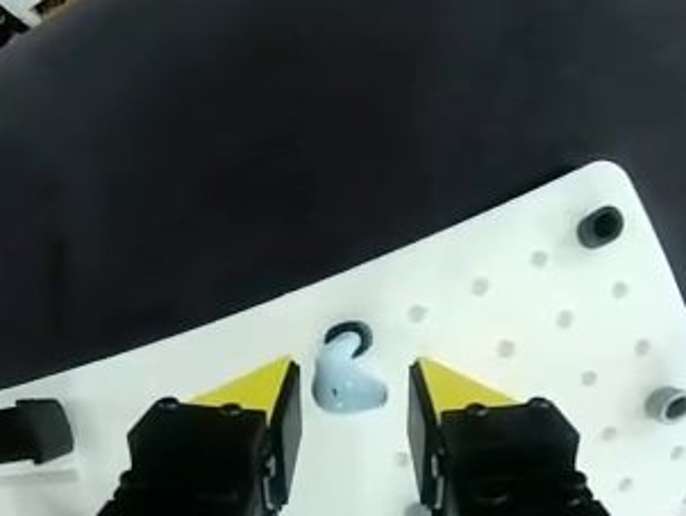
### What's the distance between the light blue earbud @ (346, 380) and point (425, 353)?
I'd say 4.0 cm.

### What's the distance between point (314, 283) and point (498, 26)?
I'd say 11.2 cm.

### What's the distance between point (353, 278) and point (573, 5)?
I'd say 13.1 cm.

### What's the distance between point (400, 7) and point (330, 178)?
I'd say 7.1 cm.

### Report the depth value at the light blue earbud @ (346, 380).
Approximately 10.6 cm.

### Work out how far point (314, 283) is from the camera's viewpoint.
The depth is 15.2 cm.

